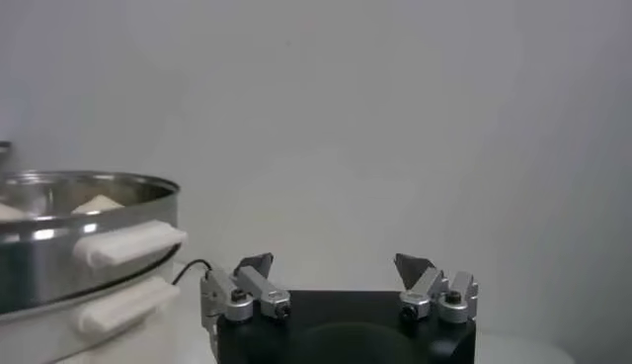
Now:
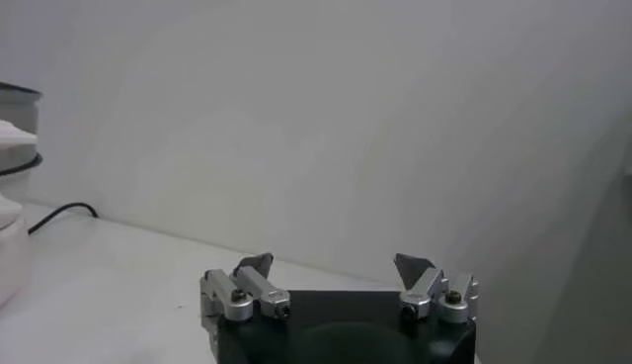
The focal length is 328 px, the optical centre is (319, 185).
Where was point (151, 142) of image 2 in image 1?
[253, 202]
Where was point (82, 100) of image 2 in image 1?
[195, 171]
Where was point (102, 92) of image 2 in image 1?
[210, 162]
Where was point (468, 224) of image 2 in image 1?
[586, 266]
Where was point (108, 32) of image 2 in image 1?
[212, 112]
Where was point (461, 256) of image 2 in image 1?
[582, 302]
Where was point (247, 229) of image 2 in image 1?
[344, 278]
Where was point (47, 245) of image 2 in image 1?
[181, 303]
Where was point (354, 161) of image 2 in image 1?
[446, 207]
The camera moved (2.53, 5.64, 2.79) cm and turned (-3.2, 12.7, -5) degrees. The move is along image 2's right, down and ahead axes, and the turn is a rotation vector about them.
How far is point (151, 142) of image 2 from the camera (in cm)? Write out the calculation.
Match in image 1: (253, 202)
Lens distortion: small
With the camera's turn undone = (253, 202) rotated by (3.2, -12.7, 5) degrees = (172, 175)
Parallax in y = 175 - 142 = 33 px
Pixels from centre = 175 - 185 = -10 px
Depth = (focal length · move down - pixels from centre · move ahead) / parallax = (328 · 5.64 - (-10) · 2.79) / 33 = (1849.92 - (-27.9)) / 33 = 1877.82 / 33 = 56.9 cm
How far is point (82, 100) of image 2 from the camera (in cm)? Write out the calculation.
Match in image 1: (195, 171)
Lens distortion: small
With the camera's turn undone = (195, 171) rotated by (3.2, -12.7, 5) degrees = (105, 134)
Parallax in y = 134 - 100 = 34 px
Pixels from centre = 134 - 185 = -51 px
Depth = (focal length · move down - pixels from centre · move ahead) / parallax = (328 · 5.64 - (-51) · 2.79) / 34 = (1849.92 - (-142.29)) / 34 = 1992.21 / 34 = 58.6 cm
